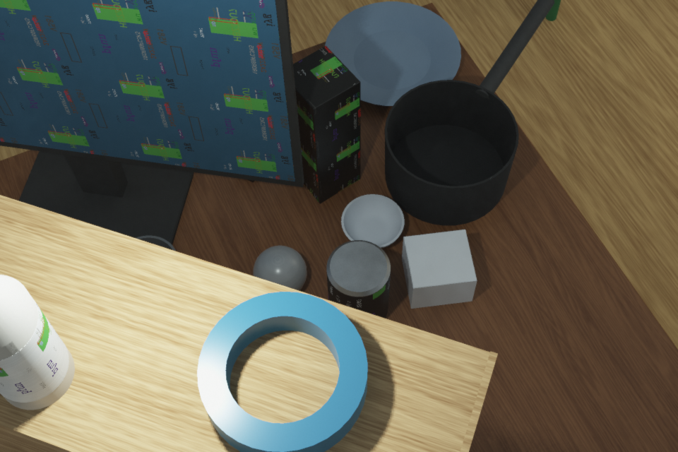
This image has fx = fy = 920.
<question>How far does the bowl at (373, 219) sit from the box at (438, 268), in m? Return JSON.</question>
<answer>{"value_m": 0.14}</answer>
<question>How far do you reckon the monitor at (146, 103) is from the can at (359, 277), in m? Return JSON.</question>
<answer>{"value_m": 0.31}</answer>
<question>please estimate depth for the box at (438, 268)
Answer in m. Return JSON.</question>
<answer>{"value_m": 1.12}</answer>
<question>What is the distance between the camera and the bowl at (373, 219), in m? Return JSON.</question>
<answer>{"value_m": 1.22}</answer>
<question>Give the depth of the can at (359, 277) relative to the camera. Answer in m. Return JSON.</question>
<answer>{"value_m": 1.05}</answer>
